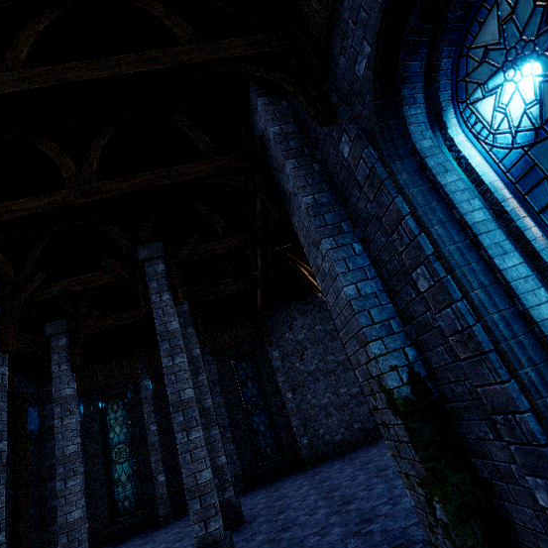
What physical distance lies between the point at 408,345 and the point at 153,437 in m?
13.1

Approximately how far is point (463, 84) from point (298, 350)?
13.6m

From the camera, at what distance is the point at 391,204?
341cm

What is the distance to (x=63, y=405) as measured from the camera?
9.45m

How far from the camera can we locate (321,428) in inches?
545

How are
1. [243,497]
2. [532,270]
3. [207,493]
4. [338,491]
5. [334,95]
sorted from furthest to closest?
[243,497] → [338,491] → [207,493] → [334,95] → [532,270]

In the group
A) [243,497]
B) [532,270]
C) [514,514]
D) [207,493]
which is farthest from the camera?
[243,497]

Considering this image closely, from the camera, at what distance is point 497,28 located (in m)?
2.35

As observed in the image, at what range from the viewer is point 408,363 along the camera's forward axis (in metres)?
3.79

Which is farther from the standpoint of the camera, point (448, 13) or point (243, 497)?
point (243, 497)

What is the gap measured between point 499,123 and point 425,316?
6.29ft

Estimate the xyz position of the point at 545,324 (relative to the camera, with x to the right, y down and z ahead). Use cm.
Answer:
(184, 34, 214)

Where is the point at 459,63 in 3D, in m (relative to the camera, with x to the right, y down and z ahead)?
(1.58, -1.78, 2.72)

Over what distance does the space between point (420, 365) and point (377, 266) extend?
4.36 ft

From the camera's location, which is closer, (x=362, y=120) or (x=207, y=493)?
(x=362, y=120)

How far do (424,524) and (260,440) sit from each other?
37.2 ft

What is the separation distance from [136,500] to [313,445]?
7590 millimetres

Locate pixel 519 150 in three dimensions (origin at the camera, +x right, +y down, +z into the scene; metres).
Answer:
(1.87, -0.94, 2.43)

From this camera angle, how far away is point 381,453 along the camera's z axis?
10945 millimetres

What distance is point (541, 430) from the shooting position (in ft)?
7.87

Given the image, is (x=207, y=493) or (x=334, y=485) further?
(x=334, y=485)

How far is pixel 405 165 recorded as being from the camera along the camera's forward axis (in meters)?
2.86

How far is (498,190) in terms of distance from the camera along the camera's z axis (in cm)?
260
